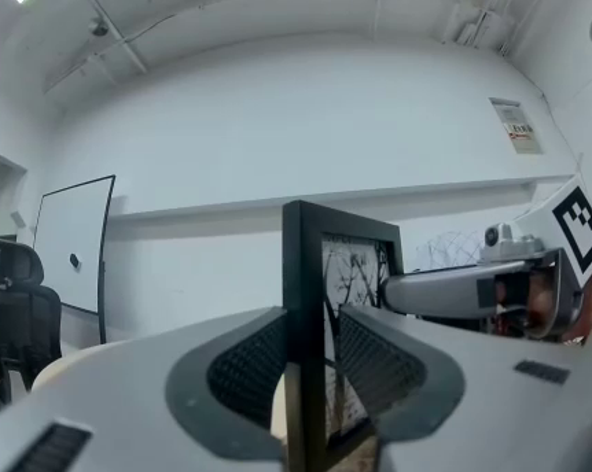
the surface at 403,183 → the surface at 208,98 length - 135.5 cm
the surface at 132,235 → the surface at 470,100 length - 252.6 cm
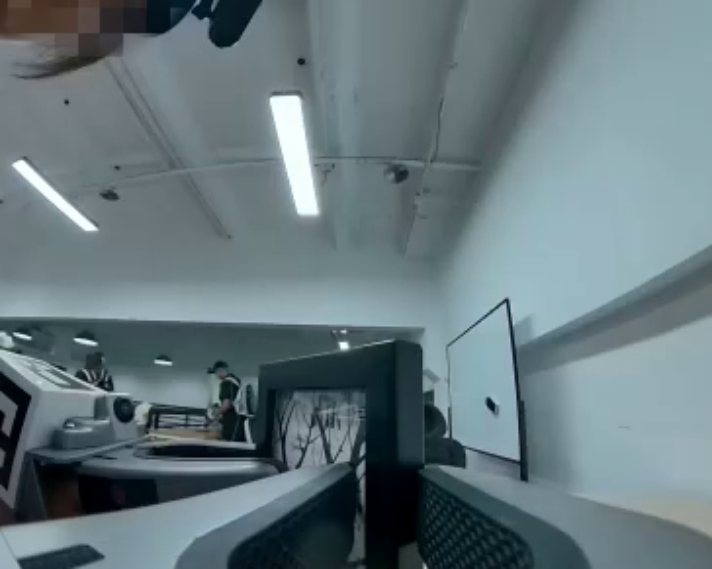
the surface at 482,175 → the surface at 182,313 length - 344.9 cm
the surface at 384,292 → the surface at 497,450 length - 221.7 cm
